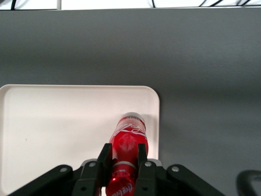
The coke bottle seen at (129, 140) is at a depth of 6.1 in.
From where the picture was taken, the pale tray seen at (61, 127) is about 14.1 in away.
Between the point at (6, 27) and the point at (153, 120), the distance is 16.1 in.
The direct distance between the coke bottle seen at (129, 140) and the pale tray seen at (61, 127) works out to 10.2 in.
